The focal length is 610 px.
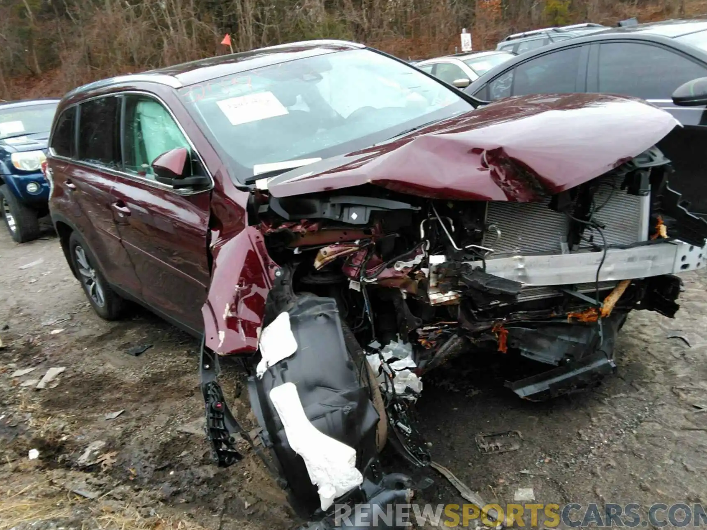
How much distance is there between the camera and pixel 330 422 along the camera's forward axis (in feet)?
7.12

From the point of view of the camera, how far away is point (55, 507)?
2881 mm

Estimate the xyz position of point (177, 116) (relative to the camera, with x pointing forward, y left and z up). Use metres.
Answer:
(3.29, 0.96, 0.82)

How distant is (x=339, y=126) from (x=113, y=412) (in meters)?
2.26

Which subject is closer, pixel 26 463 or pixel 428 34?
pixel 26 463

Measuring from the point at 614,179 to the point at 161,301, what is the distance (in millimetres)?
2757

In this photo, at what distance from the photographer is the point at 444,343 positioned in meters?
2.66

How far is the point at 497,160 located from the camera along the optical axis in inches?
86.3

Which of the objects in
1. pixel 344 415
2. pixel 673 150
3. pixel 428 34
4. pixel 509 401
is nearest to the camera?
pixel 344 415

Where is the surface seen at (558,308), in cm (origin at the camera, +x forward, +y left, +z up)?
(261, -88, -19)

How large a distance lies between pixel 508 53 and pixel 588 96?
26.3 ft

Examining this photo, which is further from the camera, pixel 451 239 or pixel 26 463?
pixel 26 463

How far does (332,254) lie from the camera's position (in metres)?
2.55

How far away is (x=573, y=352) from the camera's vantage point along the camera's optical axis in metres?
2.77

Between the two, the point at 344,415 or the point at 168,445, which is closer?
the point at 344,415

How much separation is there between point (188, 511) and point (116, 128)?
255cm

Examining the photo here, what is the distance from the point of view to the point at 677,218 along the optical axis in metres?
2.58

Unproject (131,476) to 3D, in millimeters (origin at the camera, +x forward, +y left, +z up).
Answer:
(3120, 1139, -1085)

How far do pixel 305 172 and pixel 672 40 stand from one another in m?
3.43

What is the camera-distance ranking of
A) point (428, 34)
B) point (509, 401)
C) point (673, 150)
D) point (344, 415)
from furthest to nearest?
point (428, 34) > point (673, 150) > point (509, 401) > point (344, 415)

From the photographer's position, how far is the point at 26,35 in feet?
85.6

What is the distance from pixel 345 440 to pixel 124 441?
1830mm

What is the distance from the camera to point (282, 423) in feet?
7.19
